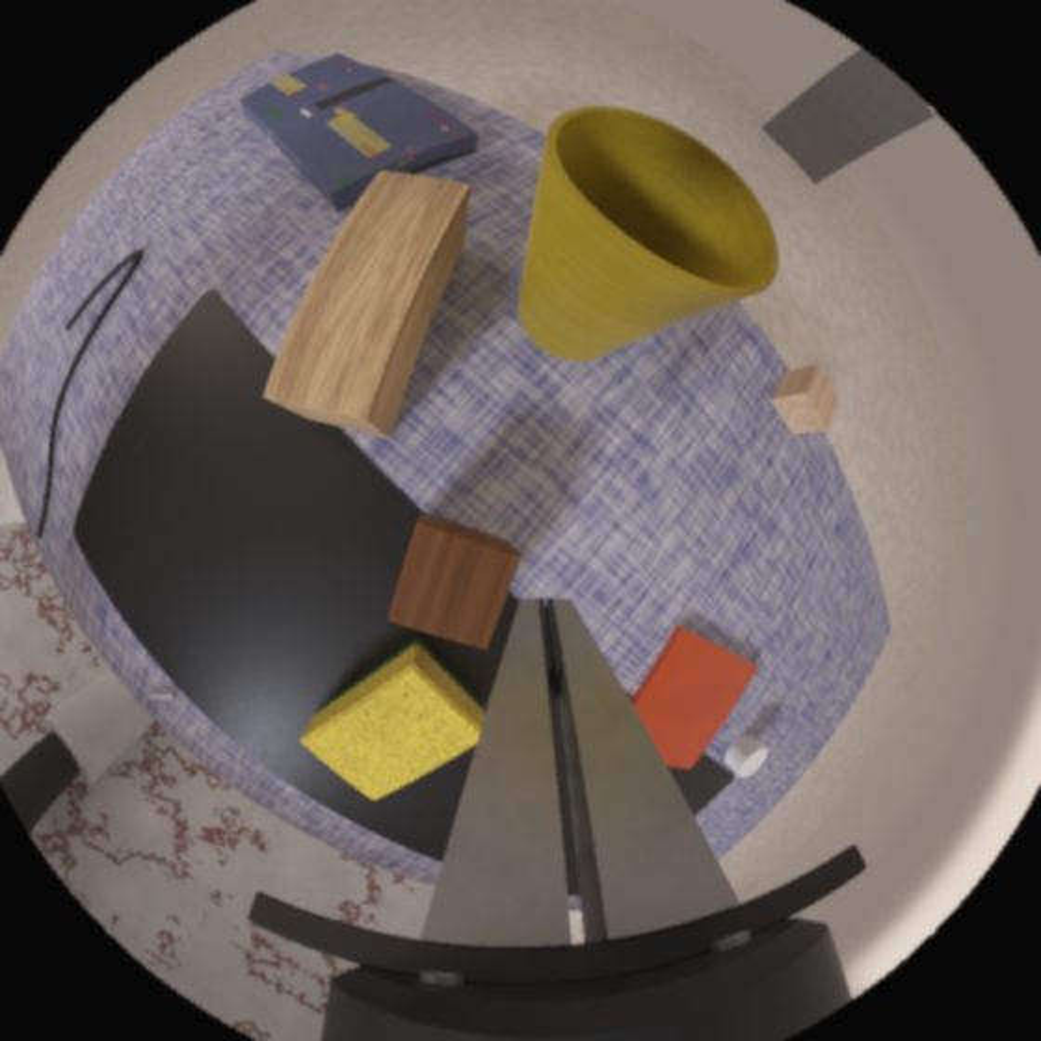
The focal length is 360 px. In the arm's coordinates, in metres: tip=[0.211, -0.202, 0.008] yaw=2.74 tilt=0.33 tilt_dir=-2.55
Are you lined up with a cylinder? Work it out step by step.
Cylinder: at (746, 755)
Going straight down, the gripper lands at: (503, 559)
Offset right in the picture ≈ 0.199 m
Offset up in the picture ≈ -0.184 m
Picture right, in the arm's axes = (cos(yaw), sin(yaw)) = (cos(2.74), sin(2.74)) = (-0.920, 0.391)
Picture up, in the arm's axes = (-sin(yaw), cos(yaw)) = (-0.391, -0.920)
Move = offset right × picture right + offset up × picture up = 0.199 × (-0.920, 0.391) + (-0.184) × (-0.391, -0.920) = (-0.111, 0.247) m
Goal = tip + move = (0.211, -0.202) + (-0.111, 0.247) = (0.100, 0.045) m
Distance to move = √((-0.111)² + 0.247²) = 0.271 m
Lined up (within 0.02 m)? 0.271 ≥ 0.02, so no
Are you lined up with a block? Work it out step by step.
Block: at (454, 580)
Going straight down, the gripper lands at: (503, 559)
Offset right in the picture ≈ -0.026 m
Offset up in the picture ≈ 0.002 m
Picture right, in the arm's axes = (cos(yaw), sin(yaw)) = (cos(2.74), sin(2.74)) = (-0.920, 0.391)
Picture up, in the arm's axes = (-sin(yaw), cos(yaw)) = (-0.391, -0.920)
Move = offset right × picture right + offset up × picture up = -0.026 × (-0.920, 0.391) + 0.002 × (-0.391, -0.920) = (0.023, -0.012) m
Goal = tip + move = (0.211, -0.202) + (0.023, -0.012) = (0.234, -0.214) m
Distance to move = √(0.023² + (-0.012)²) = 0.026 m
Lined up (within 0.02 m)? 0.026 ≥ 0.02, so no
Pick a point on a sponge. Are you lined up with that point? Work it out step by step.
Sponge: at (396, 722)
Going straight down, the gripper lands at: (503, 559)
Offset right in the picture ≈ -0.058 m
Offset up in the picture ≈ -0.073 m
Picture right, in the arm's axes = (cos(yaw), sin(yaw)) = (cos(2.74), sin(2.74)) = (-0.920, 0.391)
Picture up, in the arm's axes = (-sin(yaw), cos(yaw)) = (-0.391, -0.920)
Move = offset right × picture right + offset up × picture up = -0.058 × (-0.920, 0.391) + (-0.073) × (-0.391, -0.920) = (0.082, 0.044) m
Goal = tip + move = (0.211, -0.202) + (0.082, 0.044) = (0.293, -0.158) m
Distance to move = √(0.082² + 0.044²) = 0.093 m
Lined up (within 0.02 m)? 0.093 ≥ 0.02, so no
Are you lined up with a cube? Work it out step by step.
Cube: at (805, 400)
Going straight down, the gripper lands at: (503, 559)
Offset right in the picture ≈ 0.201 m
Offset up in the picture ≈ 0.100 m
Picture right, in the arm's axes = (cos(yaw), sin(yaw)) = (cos(2.74), sin(2.74)) = (-0.920, 0.391)
Picture up, in the arm's axes = (-sin(yaw), cos(yaw)) = (-0.391, -0.920)
Move = offset right × picture right + offset up × picture up = 0.201 × (-0.920, 0.391) + 0.100 × (-0.391, -0.920) = (-0.224, -0.013) m
Goal = tip + move = (0.211, -0.202) + (-0.224, -0.013) = (-0.013, -0.215) m
Distance to move = √((-0.224)² + (-0.013)²) = 0.224 m
Lined up (within 0.02 m)? 0.224 ≥ 0.02, so no
